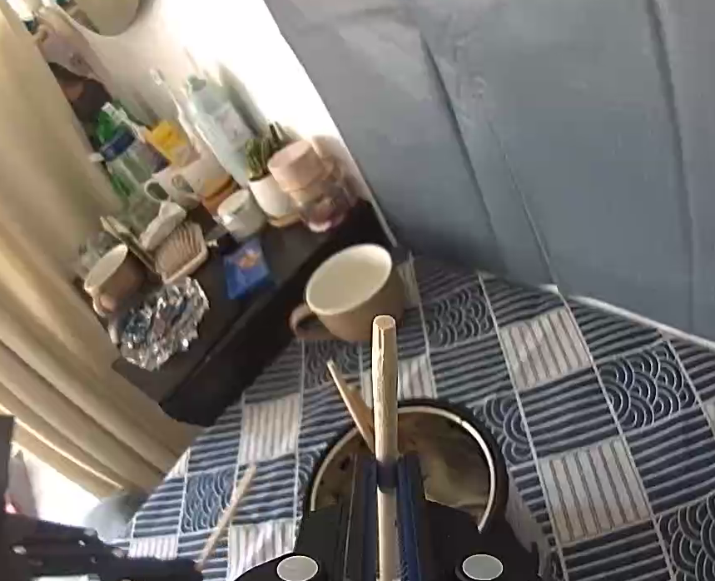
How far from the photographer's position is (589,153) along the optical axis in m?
0.338

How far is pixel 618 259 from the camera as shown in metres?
0.391

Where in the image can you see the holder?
(406,463)

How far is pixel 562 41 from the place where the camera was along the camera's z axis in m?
0.284

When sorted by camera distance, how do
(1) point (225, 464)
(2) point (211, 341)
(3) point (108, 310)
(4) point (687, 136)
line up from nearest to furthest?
(4) point (687, 136) → (1) point (225, 464) → (2) point (211, 341) → (3) point (108, 310)

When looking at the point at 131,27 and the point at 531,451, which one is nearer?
the point at 531,451

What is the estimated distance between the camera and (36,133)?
2.842ft

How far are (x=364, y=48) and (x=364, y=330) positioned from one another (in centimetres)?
28.1

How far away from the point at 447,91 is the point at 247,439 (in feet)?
1.310

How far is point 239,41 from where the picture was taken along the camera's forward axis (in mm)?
560

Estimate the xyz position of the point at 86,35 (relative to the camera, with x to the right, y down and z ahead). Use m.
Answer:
(-0.572, -0.552, 0.879)

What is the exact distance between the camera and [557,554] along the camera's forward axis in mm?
315

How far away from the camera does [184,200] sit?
2.782 feet

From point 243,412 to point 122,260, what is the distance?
13.12 inches

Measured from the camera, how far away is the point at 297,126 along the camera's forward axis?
2.052 ft

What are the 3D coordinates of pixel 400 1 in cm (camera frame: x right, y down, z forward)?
(3.1, -22.7, 35.5)

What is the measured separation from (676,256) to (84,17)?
3.313 ft

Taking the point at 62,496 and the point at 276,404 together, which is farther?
the point at 62,496
